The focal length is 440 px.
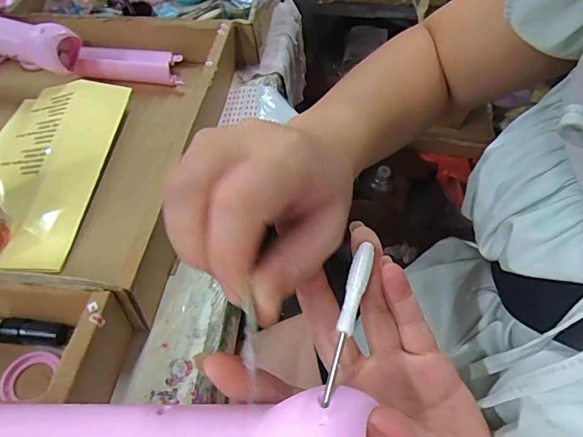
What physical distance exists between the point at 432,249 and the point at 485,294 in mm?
118

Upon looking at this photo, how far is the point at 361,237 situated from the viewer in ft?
0.715

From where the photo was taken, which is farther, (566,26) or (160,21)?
(160,21)

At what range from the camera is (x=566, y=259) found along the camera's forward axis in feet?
0.656

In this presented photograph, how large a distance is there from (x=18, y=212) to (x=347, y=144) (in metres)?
0.286

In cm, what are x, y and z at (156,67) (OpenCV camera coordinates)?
(-14.7, -16.5, 48.0)

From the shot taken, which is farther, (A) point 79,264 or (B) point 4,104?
(B) point 4,104

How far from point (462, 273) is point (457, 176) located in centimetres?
65.5

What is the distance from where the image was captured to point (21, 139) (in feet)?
1.345

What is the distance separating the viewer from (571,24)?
22.1 cm

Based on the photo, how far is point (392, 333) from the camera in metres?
0.214

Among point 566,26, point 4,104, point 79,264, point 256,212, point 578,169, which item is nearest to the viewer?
point 256,212

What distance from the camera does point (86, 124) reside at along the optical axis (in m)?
0.408

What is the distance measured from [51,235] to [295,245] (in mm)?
257

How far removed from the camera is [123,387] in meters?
0.285

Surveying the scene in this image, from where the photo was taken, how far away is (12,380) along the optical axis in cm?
28.0

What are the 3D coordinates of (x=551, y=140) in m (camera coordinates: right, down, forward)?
(0.130, -0.039, 0.221)

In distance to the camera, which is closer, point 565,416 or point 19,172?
point 565,416

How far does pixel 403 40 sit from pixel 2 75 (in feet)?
1.438

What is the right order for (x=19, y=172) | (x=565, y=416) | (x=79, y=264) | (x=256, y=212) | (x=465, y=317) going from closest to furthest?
(x=256, y=212)
(x=565, y=416)
(x=465, y=317)
(x=79, y=264)
(x=19, y=172)

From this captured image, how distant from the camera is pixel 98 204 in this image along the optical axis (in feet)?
1.219

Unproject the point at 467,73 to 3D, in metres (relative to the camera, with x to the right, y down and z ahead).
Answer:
(0.122, -0.101, 0.306)

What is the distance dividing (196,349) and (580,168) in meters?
0.249
